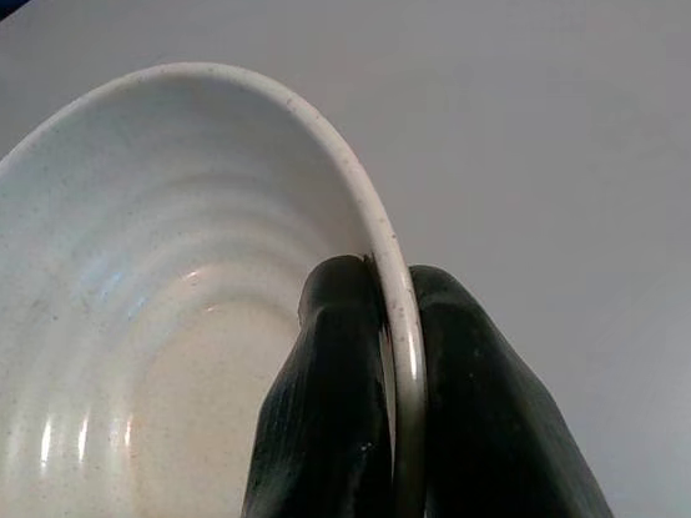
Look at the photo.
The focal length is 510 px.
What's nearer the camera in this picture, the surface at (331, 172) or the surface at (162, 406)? the surface at (331, 172)
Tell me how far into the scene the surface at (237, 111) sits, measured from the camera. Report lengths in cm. ~11.6 cm
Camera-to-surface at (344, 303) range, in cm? ~7.4 cm
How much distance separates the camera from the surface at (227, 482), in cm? ~13.6 cm
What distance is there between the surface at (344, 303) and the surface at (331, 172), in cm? ~2.7 cm
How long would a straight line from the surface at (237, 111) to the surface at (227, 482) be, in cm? ~9.6 cm
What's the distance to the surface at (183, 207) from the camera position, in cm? ~15.2 cm
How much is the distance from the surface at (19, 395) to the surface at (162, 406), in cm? ~4.6 cm
